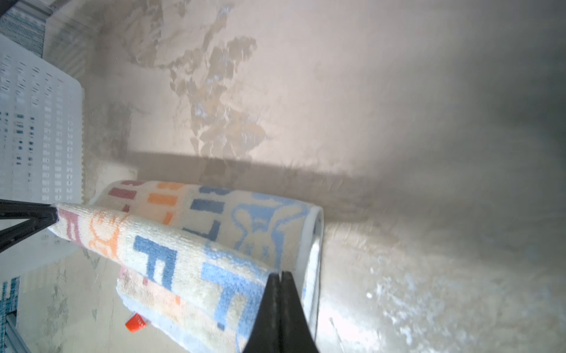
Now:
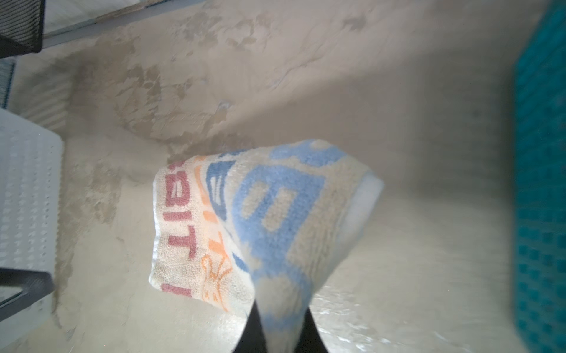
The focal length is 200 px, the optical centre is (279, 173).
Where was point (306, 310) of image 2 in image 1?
on the gripper
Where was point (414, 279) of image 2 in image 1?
[455, 170]
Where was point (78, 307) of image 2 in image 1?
hidden
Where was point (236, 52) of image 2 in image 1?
out of view
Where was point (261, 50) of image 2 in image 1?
out of view
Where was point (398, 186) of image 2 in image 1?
[436, 53]
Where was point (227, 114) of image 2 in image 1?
[227, 19]
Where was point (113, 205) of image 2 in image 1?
[125, 140]
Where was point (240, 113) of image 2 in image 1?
[240, 14]
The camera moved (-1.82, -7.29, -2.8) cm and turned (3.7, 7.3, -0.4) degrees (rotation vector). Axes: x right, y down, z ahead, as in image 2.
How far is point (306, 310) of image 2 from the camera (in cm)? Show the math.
In image 1: it moves with the camera, so can't triangulate
Depth ≈ 7.1 cm
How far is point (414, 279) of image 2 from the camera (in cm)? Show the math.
In image 1: (455, 170)
Lens distortion: small, but non-square pixels can throw off triangulation
Depth ≈ 16.0 cm
